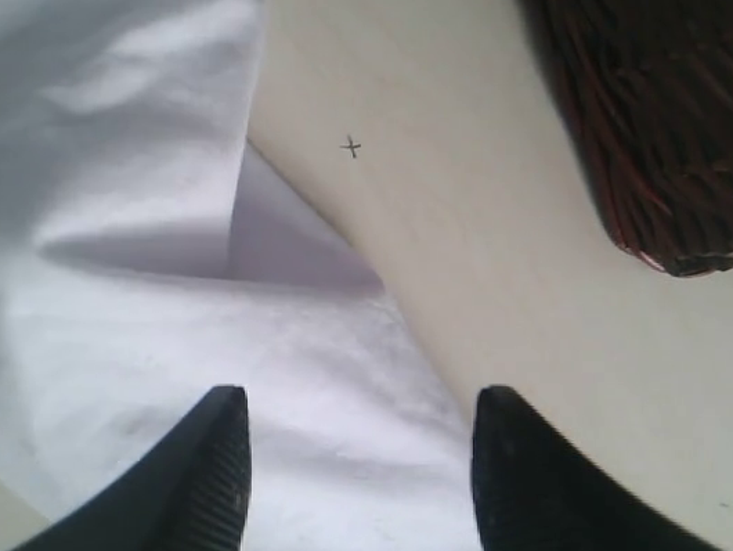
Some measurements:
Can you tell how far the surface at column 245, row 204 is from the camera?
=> 28.7 centimeters
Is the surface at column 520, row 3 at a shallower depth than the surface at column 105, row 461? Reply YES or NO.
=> NO
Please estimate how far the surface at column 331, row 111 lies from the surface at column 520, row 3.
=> 10.6 centimeters
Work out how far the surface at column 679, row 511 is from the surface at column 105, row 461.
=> 27.1 centimeters
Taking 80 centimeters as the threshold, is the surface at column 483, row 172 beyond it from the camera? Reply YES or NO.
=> NO
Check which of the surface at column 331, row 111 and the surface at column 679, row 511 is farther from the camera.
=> the surface at column 679, row 511
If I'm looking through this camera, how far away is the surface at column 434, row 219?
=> 31.2 centimeters
